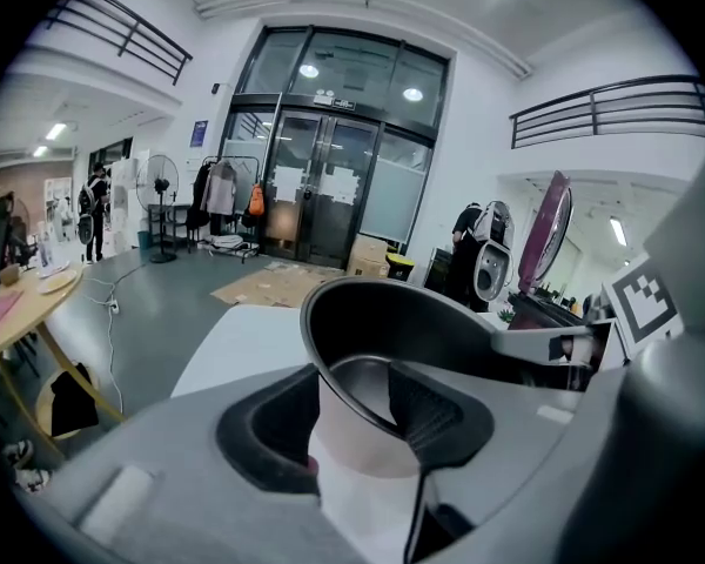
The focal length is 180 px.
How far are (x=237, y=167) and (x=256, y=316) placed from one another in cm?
294.5

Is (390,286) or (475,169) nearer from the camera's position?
(390,286)

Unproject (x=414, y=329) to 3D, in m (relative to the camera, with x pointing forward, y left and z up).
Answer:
(0.189, -0.069, -0.053)

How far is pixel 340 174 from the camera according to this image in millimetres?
2469

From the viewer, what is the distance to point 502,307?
2234mm

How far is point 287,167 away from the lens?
2.37 meters

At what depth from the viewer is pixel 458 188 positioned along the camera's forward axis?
2342 millimetres

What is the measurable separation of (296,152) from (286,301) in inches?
89.23

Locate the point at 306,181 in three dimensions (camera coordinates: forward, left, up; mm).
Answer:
(2473, 717, 1556)

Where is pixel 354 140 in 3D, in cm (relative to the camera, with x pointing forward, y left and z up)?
(227.0, -3.1, 216.2)

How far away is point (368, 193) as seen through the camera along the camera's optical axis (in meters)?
2.60

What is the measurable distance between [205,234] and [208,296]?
1.76 m

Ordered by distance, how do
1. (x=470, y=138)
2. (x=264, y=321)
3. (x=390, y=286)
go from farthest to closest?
(x=470, y=138) → (x=264, y=321) → (x=390, y=286)

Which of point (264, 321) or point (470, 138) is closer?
point (264, 321)

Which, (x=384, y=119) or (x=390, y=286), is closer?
(x=390, y=286)

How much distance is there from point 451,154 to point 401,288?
312.4cm

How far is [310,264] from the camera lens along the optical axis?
2876 millimetres

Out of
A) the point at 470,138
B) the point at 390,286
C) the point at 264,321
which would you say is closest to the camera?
the point at 390,286

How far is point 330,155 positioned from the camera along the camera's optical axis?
2346 millimetres

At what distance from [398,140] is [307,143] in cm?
143.7

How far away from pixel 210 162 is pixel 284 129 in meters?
1.23

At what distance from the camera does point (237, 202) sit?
2.42m

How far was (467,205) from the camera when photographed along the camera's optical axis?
8.012 feet
